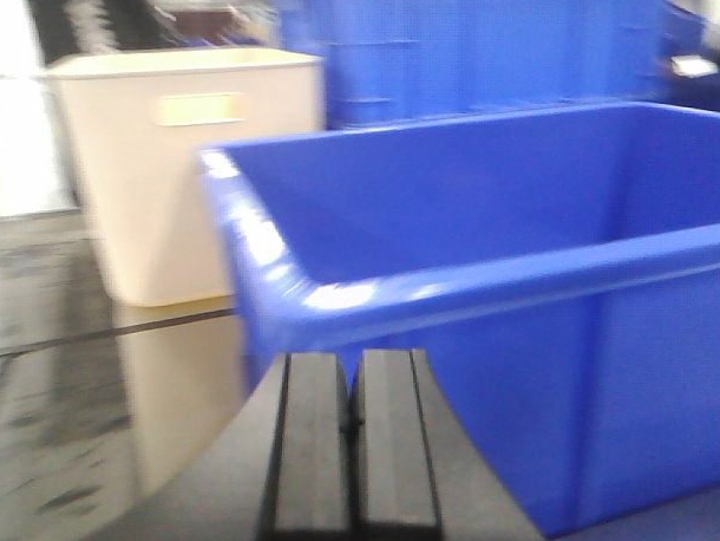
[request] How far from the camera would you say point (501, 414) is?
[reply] approximately 26.5cm
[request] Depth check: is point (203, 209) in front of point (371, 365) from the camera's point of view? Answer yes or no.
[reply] no
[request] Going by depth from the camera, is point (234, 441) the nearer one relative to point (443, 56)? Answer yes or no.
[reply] yes
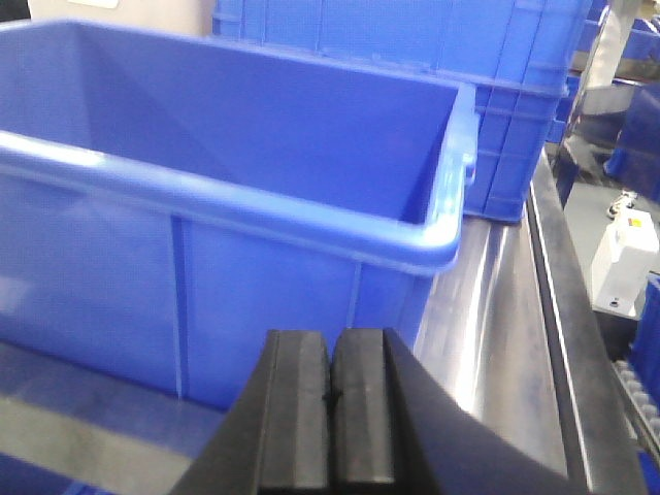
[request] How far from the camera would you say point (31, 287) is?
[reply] approximately 32.2cm
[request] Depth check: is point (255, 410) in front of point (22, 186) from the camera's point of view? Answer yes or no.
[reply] yes
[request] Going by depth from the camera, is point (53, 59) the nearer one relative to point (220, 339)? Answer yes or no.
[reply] no
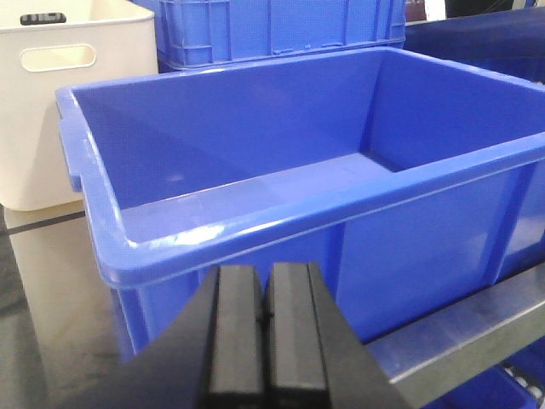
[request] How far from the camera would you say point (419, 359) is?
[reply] approximately 33.3cm
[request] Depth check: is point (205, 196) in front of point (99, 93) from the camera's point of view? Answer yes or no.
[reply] no
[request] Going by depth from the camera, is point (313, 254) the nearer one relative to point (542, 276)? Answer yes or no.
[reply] yes
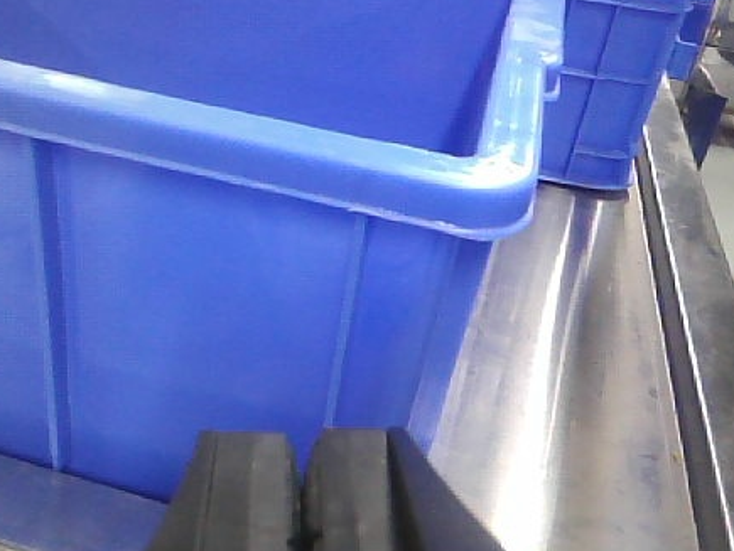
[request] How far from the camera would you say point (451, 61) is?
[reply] approximately 52.9cm
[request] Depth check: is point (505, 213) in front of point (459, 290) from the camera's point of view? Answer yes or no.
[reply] yes
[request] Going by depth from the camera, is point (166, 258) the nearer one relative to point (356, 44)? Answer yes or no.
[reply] yes
